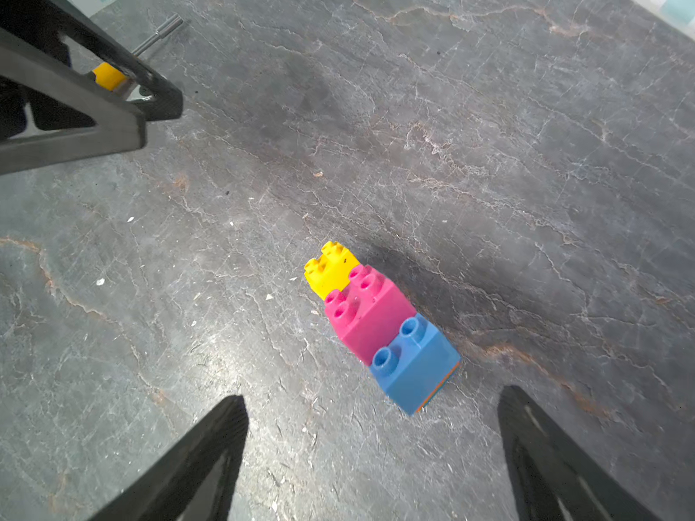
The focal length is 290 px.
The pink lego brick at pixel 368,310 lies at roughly 12.0 cm from the camera.
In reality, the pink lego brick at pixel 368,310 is 3.1 cm wide.
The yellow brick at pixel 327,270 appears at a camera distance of 18.0 cm.
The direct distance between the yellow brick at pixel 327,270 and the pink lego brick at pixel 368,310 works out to 6.5 cm.
